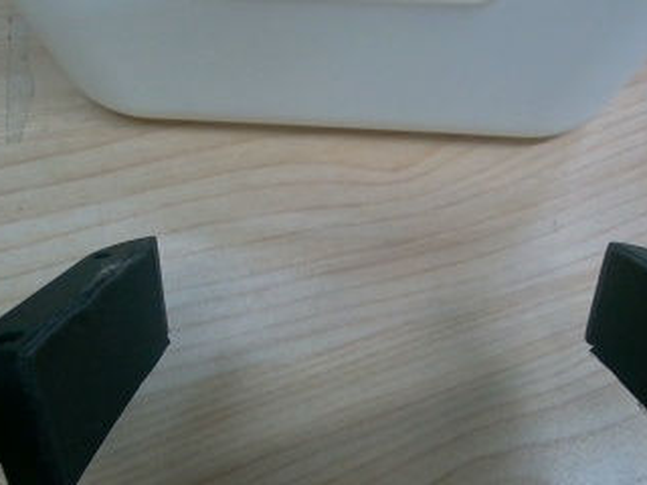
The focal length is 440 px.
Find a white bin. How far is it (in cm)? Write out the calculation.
Location: (510, 67)
Endpoints: (65, 68), (635, 68)
Span in pixels = 635 - 65 = 570 px
True span ~ 15.9 cm
Depth = focal length * true span / span in pixels = 440 * 15.9 / 570 = 12.3 cm
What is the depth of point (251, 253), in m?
0.126
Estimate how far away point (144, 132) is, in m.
0.145
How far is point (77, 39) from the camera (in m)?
0.113
